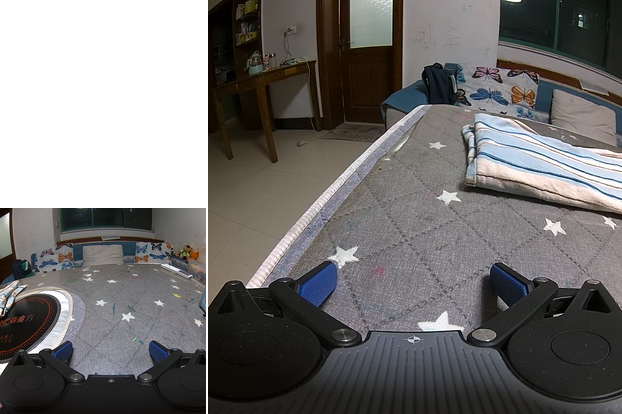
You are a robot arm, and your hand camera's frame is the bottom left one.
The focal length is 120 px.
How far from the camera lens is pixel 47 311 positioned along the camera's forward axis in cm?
24.0

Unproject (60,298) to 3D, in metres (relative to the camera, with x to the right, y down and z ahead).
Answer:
(-0.105, -0.031, 0.279)

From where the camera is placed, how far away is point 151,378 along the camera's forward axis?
50 millimetres

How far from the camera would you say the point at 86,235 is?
199.4cm

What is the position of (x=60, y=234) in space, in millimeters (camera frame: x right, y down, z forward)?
(-856, -1504, 1886)

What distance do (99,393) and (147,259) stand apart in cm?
186.9

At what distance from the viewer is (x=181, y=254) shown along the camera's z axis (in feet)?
4.610

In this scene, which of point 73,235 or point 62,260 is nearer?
point 62,260

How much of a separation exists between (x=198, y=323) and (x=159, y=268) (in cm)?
37.9

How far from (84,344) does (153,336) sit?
102 mm

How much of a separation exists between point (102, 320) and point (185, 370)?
0.162 m

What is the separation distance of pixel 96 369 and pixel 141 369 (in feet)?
0.177

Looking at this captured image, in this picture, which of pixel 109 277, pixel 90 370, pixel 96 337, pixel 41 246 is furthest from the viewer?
pixel 41 246

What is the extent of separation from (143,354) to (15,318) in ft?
0.903

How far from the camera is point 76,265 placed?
162.9 centimetres

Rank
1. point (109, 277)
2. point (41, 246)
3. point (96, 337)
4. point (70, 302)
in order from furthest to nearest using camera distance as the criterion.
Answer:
1. point (41, 246)
2. point (109, 277)
3. point (70, 302)
4. point (96, 337)

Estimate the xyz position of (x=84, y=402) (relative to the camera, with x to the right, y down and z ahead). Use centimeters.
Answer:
(-0.9, 3.8, 3.8)

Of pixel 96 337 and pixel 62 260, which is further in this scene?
pixel 62 260

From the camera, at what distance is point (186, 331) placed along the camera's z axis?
0.162m

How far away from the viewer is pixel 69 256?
152.7 centimetres

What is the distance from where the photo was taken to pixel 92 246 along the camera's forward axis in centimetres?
154.7

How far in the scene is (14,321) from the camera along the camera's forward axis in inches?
8.48

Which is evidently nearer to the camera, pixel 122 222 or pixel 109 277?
pixel 109 277
